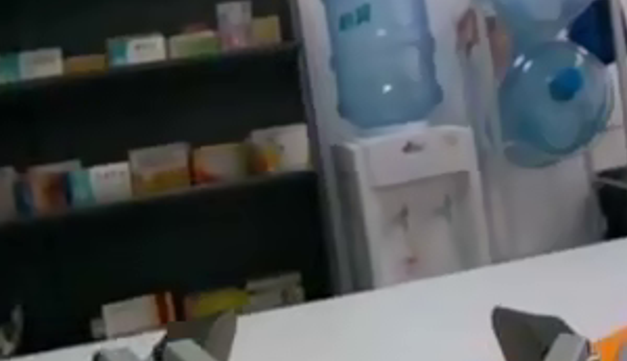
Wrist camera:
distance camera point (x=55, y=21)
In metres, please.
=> Approx. 1.80 metres
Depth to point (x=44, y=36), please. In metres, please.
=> Approx. 1.80 metres
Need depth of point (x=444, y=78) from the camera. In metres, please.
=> Approx. 1.84 metres
